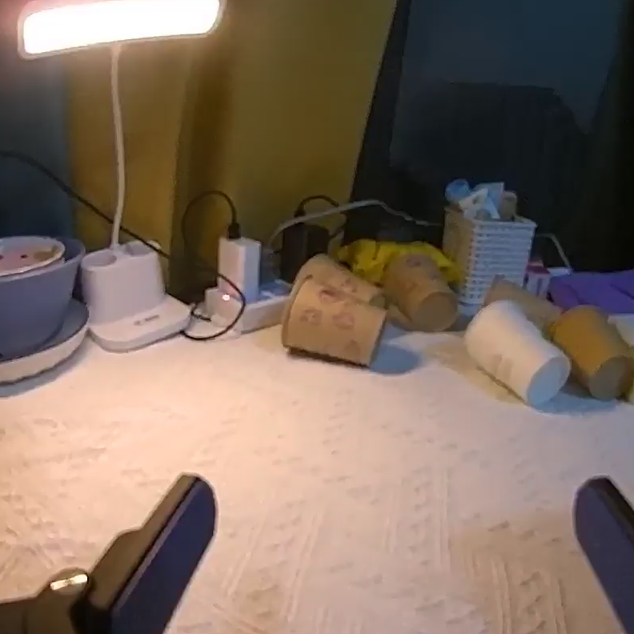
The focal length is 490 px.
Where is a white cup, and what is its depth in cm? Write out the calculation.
Position in the image: (515, 351)
Opposite edges: (491, 377), (541, 330)
Span in pixels = sqrt((541 - 491)**2 + (377 - 330)**2) = 69 px
Real span ~ 6.4 cm
Distance = focal length * real span / span in pixels = 490 * 6.4 / 69 = 45.4 cm
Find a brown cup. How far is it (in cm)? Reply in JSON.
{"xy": [335, 319], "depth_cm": 42.7}
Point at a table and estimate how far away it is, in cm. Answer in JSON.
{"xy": [315, 475], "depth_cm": 30.6}
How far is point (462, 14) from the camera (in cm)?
62.0
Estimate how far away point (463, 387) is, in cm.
44.3
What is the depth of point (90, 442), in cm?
28.7
